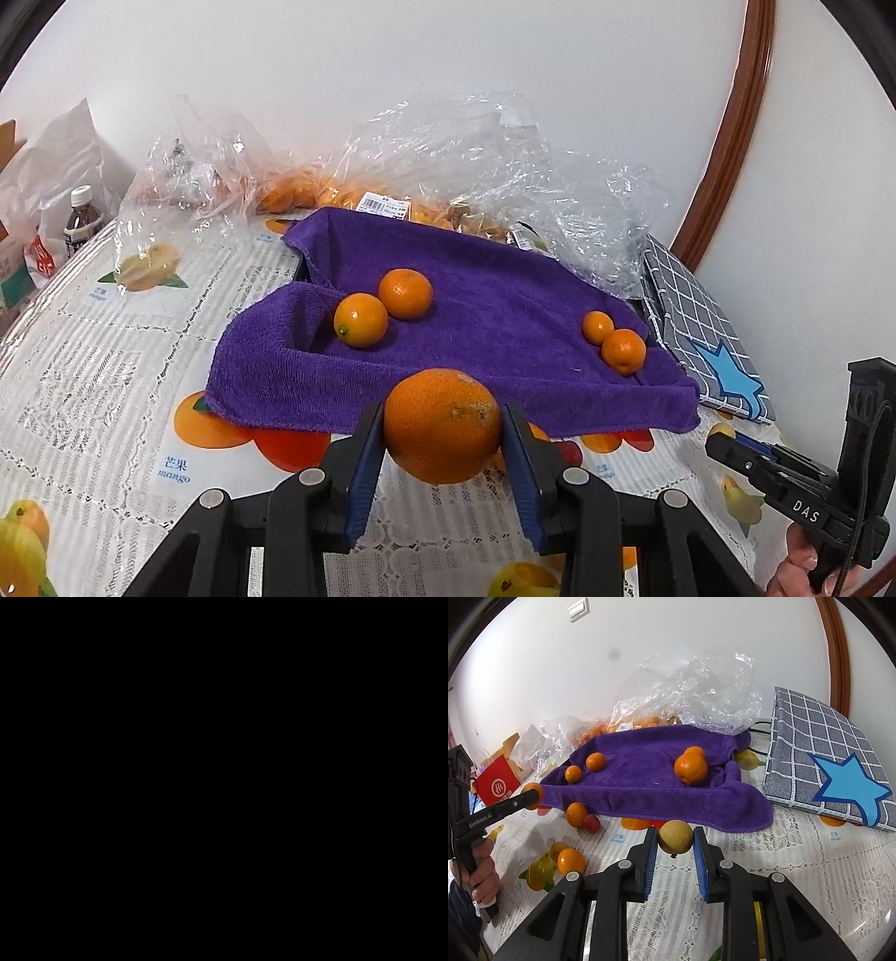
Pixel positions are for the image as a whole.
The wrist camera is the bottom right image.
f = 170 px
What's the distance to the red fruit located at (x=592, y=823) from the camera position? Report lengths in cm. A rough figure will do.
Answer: 19
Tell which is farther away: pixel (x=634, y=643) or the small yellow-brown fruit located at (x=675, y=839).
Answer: pixel (x=634, y=643)
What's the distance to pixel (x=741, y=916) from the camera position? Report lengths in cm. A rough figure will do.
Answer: 5
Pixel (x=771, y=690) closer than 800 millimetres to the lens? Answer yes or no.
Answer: yes
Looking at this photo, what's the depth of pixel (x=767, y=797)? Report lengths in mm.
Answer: 176
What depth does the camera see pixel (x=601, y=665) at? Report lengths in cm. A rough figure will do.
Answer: 43
